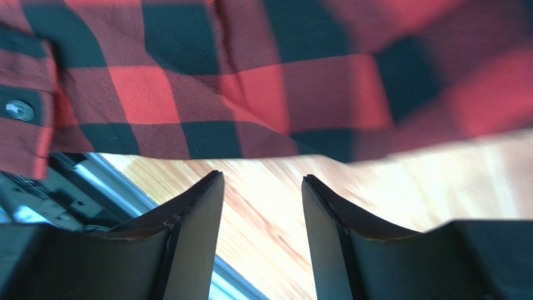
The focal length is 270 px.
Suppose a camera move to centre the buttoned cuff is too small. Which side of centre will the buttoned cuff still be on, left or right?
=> Left
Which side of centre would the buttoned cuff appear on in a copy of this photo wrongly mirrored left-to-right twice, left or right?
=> Left
